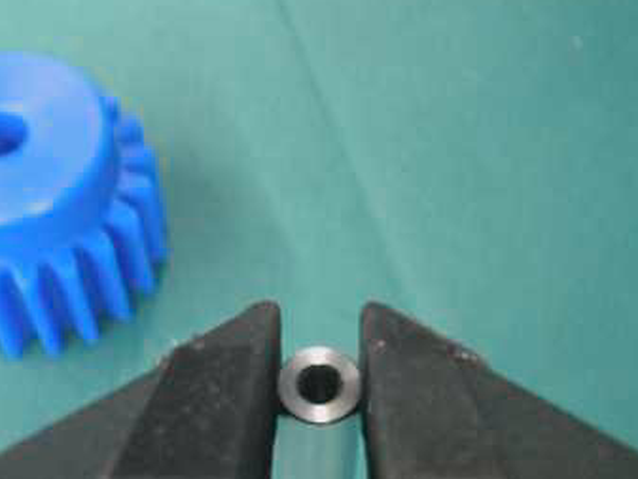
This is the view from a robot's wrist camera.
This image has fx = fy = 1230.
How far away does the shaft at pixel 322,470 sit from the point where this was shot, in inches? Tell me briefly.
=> 5.9 inches, roughly.
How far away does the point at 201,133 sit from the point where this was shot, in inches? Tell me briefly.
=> 13.0 inches, roughly.
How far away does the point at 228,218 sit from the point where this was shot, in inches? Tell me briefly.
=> 12.4 inches, roughly.
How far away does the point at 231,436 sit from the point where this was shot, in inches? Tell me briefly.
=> 4.2 inches, roughly.
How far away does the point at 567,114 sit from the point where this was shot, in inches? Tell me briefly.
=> 13.0 inches, roughly.
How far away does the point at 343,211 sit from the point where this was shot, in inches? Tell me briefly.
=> 12.4 inches, roughly.
